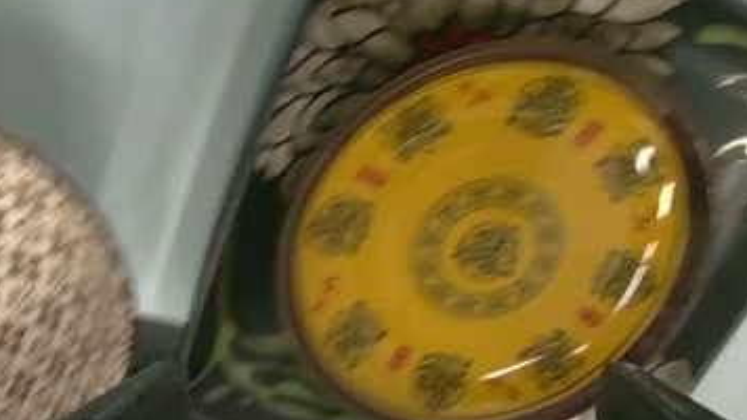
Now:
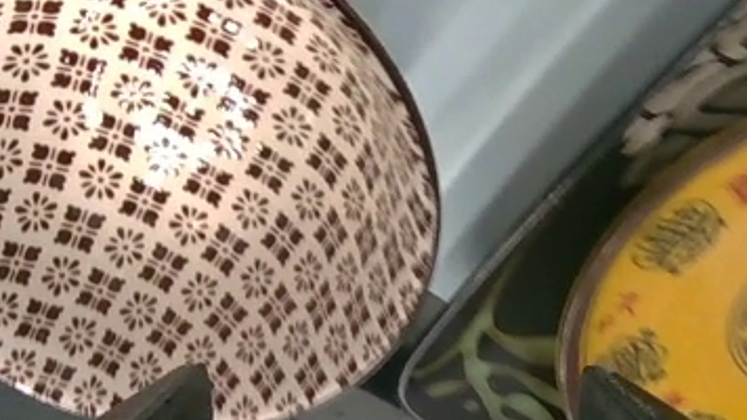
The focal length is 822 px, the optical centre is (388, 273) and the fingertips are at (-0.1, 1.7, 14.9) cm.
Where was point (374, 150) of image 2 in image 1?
[93, 224]
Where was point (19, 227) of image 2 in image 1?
out of view
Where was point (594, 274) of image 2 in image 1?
[285, 270]
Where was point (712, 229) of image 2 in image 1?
[363, 213]
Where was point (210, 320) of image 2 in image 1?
[10, 392]
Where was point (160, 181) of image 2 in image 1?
out of view
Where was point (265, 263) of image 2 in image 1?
[42, 337]
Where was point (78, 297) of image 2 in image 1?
out of view
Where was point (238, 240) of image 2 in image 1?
[18, 327]
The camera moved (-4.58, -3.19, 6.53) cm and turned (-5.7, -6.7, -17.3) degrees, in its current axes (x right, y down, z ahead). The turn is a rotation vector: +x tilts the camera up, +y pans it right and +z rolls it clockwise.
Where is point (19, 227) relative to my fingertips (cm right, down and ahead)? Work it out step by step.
In image 1: out of view, so can't triangulate
Depth ~ 18.6 cm
Right of the camera = (x - centre x) * depth / focal length = (19 - 388) * 18.6 / 822 = -8.3 cm
Down from the camera = (y - centre y) * depth / focal length = (227 - 273) * 18.6 / 822 = -1.0 cm
From the fingertips = (right, down, depth) - fingertips = (-8.3, -1.0, 18.6) - (-0.1, 1.7, 14.9) = (-8.2, -2.7, 3.7) cm
Between the fingers? no
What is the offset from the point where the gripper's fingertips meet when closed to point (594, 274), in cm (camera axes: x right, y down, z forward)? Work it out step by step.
In image 1: (285, 270)
Lens distortion: small
Without the rotation = (285, 270) rotated by (5.7, 6.7, 17.3) degrees = (398, 173)
Shift in x = 398 - 594 = -196 px
Pixels from centre = 398 - 388 = 10 px
Depth = (focal length * move right - pixels from centre * move ahead) / shift = (822 * (-4.58) - 10 * 6.53) / (-196) = (-3764.76 - 65.3) / (-196) = -3830.06 / (-196) = 19.5 cm
Right of the camera = (x - centre x) * depth / focal length = (594 - 388) * 19.5 / 822 = 4.9 cm
Down from the camera = (y - centre y) * depth / focal length = (274 - 273) * 19.5 / 822 = 0.0 cm
From the fingertips = (right, down, depth) - fingertips = (4.9, 0.0, 19.5) - (-0.1, 1.7, 14.9) = (5.0, -1.7, 4.6) cm
Between the fingers? no
